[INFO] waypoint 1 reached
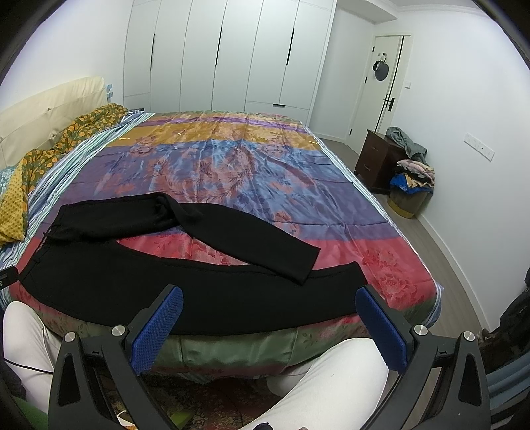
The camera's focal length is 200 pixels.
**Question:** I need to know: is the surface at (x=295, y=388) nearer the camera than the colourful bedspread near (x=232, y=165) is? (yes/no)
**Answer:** Yes.

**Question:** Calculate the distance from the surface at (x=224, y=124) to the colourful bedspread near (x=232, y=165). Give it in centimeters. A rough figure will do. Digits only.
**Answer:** 64

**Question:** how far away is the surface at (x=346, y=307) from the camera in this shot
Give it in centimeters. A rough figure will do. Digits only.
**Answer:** 38

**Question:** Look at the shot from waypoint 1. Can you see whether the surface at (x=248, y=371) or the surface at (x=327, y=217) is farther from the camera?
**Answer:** surface at (x=327, y=217)

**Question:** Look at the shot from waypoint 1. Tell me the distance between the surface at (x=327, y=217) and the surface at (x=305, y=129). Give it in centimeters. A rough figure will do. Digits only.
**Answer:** 118

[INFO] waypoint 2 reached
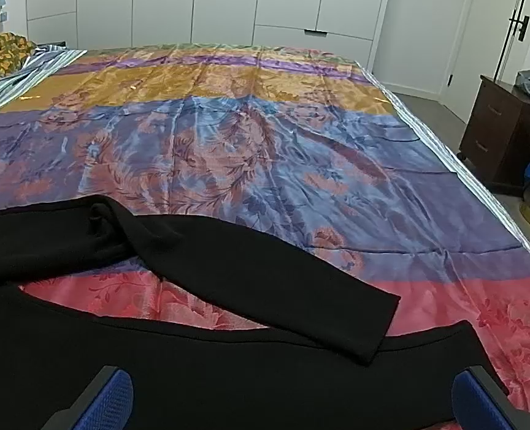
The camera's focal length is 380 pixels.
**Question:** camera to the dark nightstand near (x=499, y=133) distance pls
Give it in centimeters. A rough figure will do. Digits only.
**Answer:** 168

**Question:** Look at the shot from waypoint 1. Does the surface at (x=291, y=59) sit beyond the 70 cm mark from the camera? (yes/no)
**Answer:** Yes.

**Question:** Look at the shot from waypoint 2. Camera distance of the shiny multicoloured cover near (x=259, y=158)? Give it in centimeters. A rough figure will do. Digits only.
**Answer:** 76

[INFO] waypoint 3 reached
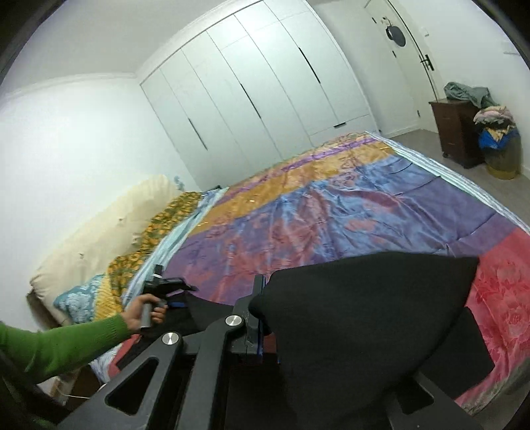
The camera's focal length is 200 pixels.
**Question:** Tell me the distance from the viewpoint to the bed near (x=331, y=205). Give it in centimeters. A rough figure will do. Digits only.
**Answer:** 63

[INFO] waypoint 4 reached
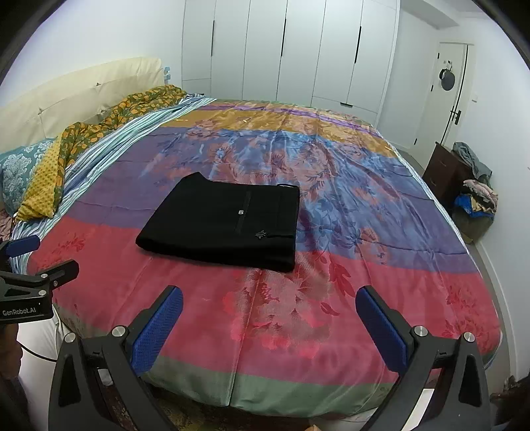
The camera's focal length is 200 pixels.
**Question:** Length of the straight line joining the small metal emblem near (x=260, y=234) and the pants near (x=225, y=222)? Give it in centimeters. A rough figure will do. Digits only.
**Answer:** 8

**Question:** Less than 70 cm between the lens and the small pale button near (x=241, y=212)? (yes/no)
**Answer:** Yes.

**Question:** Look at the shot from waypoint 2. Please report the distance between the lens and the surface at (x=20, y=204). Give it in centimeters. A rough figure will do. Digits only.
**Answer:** 60

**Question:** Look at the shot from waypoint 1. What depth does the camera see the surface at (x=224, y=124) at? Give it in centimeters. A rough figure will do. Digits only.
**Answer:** 120

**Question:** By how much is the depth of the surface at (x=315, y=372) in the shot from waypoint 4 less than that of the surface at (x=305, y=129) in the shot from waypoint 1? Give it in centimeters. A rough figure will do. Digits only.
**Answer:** 128

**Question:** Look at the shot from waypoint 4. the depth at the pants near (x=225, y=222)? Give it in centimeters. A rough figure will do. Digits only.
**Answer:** 39

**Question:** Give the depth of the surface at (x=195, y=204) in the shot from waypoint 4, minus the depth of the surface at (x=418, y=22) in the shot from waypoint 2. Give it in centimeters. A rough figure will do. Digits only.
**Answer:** -205

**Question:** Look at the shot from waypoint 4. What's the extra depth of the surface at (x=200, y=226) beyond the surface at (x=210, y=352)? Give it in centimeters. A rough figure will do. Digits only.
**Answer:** 14

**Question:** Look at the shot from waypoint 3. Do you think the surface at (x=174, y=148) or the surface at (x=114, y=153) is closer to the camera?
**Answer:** surface at (x=114, y=153)

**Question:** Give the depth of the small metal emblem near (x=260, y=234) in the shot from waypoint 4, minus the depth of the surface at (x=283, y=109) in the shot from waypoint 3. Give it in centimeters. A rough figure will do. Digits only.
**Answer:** -165

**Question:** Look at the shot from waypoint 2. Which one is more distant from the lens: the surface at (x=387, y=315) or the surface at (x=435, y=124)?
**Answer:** surface at (x=435, y=124)

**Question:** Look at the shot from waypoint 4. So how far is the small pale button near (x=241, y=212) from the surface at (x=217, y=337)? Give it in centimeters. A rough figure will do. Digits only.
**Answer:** 24

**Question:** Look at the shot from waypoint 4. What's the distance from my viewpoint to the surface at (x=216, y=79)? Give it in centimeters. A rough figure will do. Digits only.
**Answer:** 181

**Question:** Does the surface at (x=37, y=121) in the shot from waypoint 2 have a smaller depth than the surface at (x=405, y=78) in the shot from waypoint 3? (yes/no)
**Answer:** Yes.

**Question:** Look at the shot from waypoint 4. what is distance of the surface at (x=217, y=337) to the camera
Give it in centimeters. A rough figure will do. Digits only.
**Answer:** 26

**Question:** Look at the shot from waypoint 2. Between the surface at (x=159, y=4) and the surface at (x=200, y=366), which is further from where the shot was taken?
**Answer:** surface at (x=159, y=4)

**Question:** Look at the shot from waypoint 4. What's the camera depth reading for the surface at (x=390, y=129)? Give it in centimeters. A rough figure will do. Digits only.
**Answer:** 220

